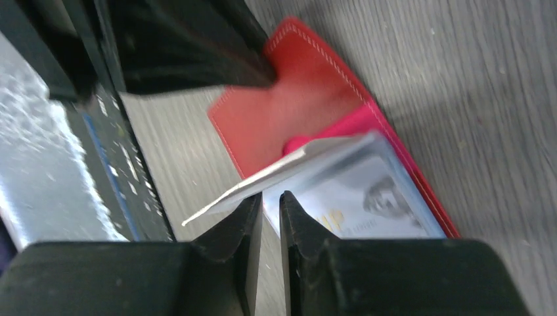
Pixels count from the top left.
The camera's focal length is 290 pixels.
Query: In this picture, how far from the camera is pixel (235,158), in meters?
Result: ~0.206 m
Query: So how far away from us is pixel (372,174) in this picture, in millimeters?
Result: ~150 mm
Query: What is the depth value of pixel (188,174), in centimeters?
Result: ~24.5 cm
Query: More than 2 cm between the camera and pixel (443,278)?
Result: yes
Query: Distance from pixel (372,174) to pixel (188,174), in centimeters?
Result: ~15.9 cm
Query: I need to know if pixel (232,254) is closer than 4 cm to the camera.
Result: no
